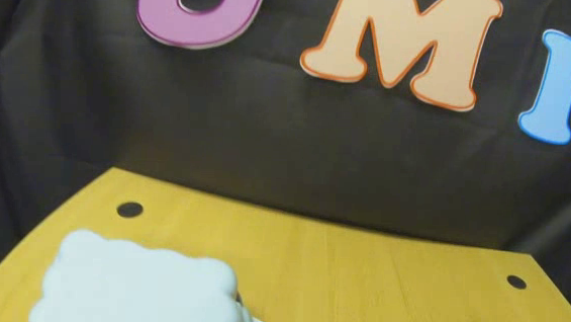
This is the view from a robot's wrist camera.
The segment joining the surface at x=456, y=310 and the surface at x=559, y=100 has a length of 527mm.
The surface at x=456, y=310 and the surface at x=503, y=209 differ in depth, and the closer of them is the surface at x=456, y=310.
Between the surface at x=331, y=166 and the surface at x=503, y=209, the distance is 408mm.
